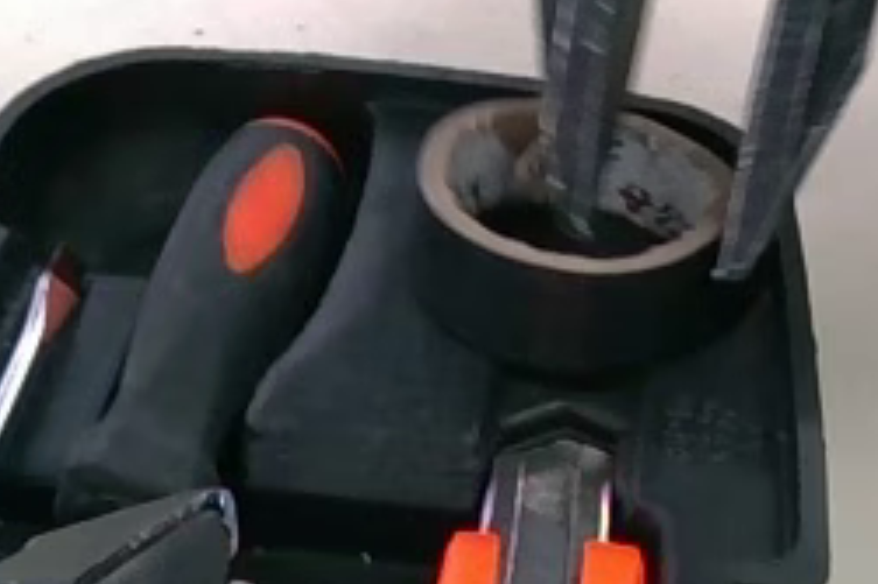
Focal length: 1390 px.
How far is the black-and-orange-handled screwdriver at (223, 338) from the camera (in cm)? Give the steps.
Real size ~ 2.2 cm
Opposite edges: (144, 299), (272, 363)
Size in the image = sqrt((272 - 144)**2 + (363 - 299)**2) = 143 px
Depth = focal length * real size / size in the image = 1390 * 2.2 / 143 = 21.4 cm
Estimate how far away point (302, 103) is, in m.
0.253
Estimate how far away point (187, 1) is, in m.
0.309
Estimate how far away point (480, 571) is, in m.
0.190
